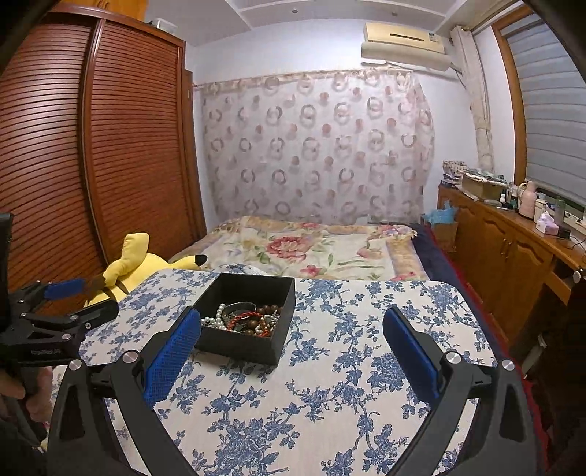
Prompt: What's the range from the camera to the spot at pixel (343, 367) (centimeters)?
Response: 24.5 centimeters

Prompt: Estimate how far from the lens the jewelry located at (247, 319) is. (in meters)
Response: 0.310 meters

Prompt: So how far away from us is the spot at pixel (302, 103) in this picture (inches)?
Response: 70.9 inches

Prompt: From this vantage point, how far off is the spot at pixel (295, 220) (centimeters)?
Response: 227.9 centimeters

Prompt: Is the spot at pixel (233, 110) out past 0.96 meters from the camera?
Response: yep

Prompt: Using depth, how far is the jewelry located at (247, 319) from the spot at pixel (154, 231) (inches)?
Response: 40.3 inches

